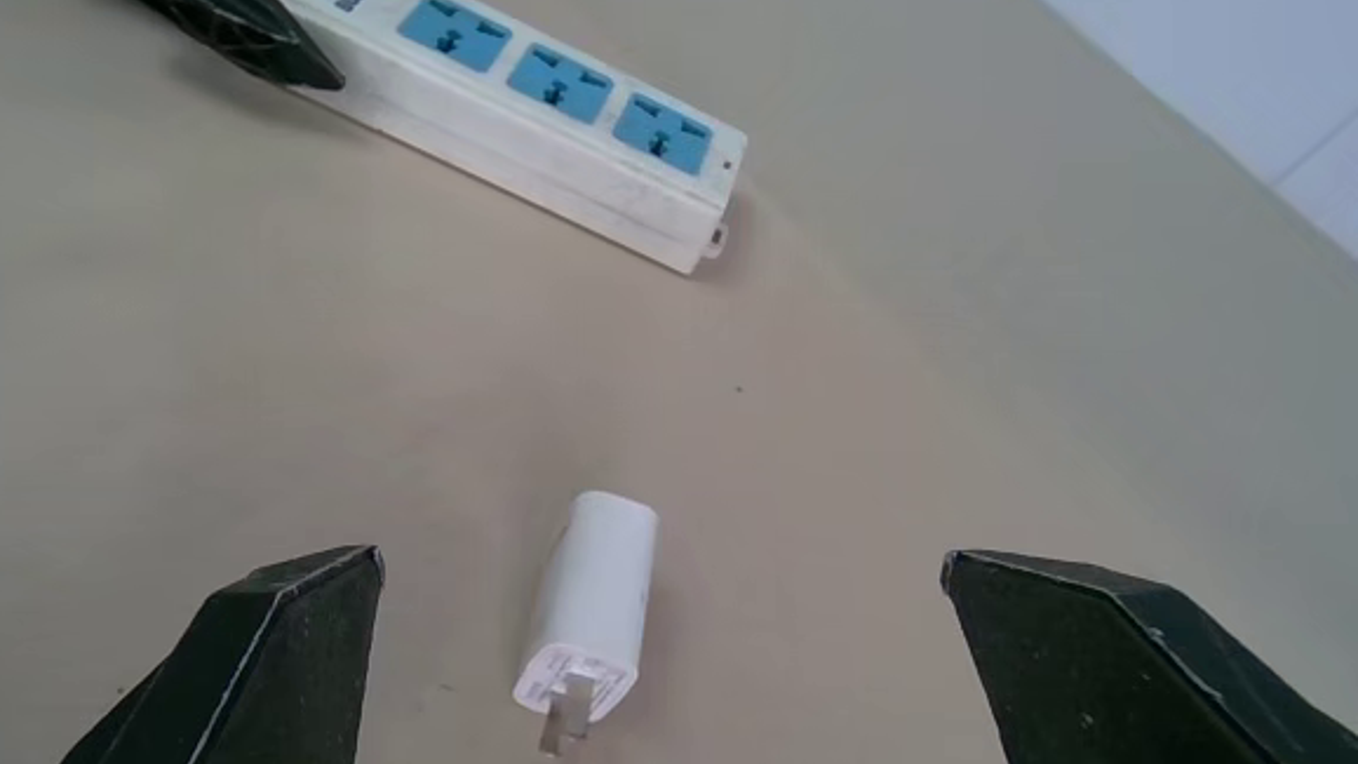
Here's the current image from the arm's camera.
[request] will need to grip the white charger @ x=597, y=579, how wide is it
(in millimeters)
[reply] 27mm.
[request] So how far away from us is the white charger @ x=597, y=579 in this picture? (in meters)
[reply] 0.225m.
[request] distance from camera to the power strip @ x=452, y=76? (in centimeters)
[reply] 32.0cm.
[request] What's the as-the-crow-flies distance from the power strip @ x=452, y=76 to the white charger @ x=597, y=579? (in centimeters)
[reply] 19.5cm.
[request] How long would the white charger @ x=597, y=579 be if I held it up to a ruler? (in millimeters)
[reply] 66mm.
